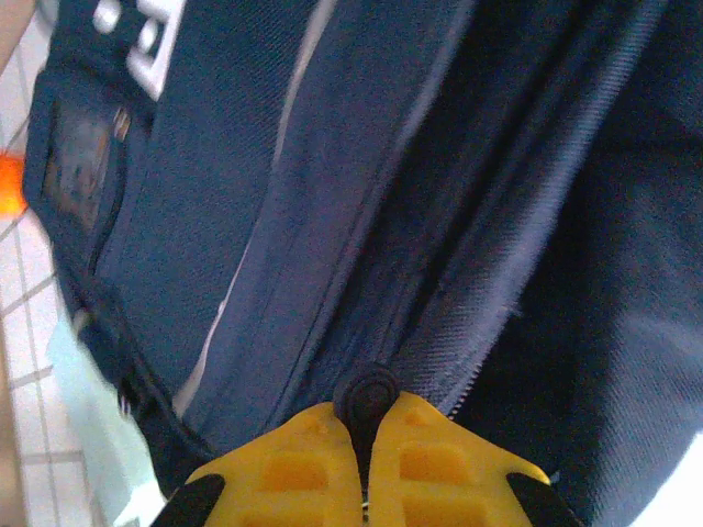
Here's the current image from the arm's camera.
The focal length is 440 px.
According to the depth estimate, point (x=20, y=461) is 0.58 m from the camera.
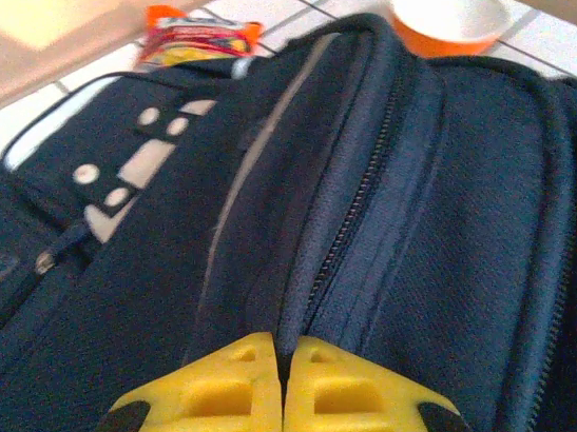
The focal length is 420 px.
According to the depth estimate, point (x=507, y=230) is 0.11 m from the camera.
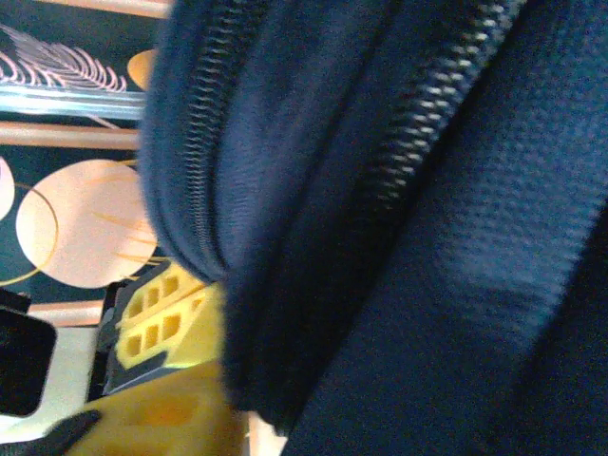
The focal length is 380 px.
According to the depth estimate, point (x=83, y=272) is 0.70 m from the camera.
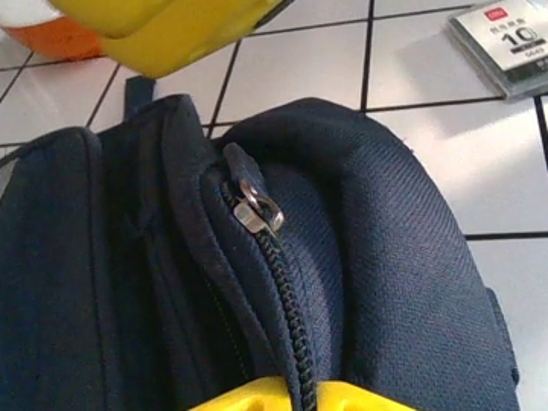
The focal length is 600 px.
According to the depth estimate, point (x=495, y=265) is 0.28 m from the camera.
